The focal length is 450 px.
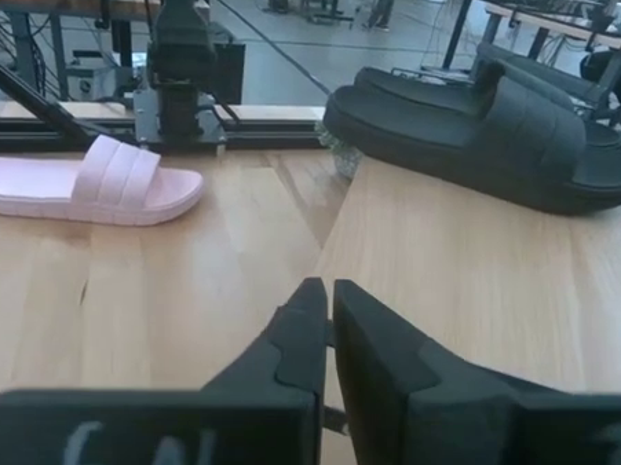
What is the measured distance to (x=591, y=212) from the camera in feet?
1.078

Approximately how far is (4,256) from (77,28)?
11.131 ft

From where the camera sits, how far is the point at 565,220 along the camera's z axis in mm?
322

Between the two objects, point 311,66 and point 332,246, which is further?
point 311,66

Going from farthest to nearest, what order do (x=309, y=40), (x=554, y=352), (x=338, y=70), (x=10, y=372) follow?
(x=309, y=40)
(x=338, y=70)
(x=10, y=372)
(x=554, y=352)

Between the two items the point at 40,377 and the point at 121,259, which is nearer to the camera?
the point at 40,377

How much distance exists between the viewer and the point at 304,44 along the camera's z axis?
14.627 feet

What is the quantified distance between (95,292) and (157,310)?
0.059m

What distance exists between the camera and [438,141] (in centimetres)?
33.9

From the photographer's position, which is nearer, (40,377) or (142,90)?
(40,377)

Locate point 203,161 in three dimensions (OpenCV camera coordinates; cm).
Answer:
(-15.1, -10.0, 62.5)

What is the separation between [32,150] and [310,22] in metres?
5.066

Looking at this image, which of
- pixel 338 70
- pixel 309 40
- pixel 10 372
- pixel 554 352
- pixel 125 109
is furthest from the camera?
pixel 309 40

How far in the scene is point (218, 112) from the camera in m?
0.747

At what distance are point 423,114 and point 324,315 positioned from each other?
0.331 m

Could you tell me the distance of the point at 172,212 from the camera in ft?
1.595

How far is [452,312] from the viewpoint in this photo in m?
0.220

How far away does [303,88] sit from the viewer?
350.5 cm

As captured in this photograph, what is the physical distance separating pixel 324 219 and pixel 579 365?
0.369 metres

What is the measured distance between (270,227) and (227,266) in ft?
0.288

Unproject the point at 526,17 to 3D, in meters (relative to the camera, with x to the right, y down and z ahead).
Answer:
(1.384, -1.385, 2.935)

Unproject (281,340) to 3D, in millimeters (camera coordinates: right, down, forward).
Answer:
(-5, 18, 73)

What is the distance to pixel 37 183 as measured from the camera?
1.522 ft
